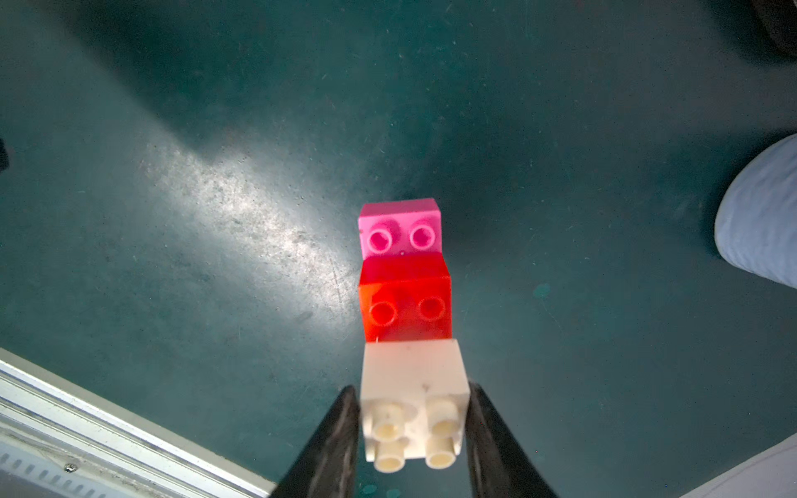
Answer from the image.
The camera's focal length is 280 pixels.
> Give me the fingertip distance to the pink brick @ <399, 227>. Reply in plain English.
Right now, the pink brick @ <399, 227> is 5.9 cm from the gripper tips.
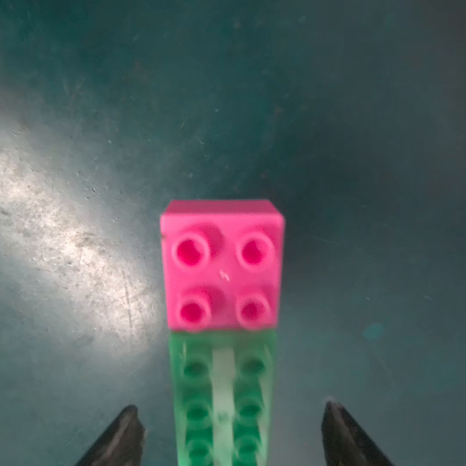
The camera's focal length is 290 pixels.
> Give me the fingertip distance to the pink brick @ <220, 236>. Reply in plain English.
Right now, the pink brick @ <220, 236> is 5.8 cm from the gripper tips.
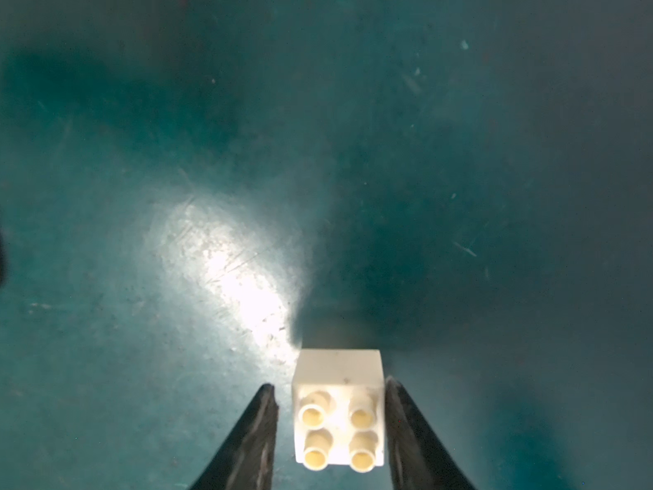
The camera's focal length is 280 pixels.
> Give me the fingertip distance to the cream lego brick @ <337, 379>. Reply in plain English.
Right now, the cream lego brick @ <337, 379> is 0.9 cm from the gripper tips.
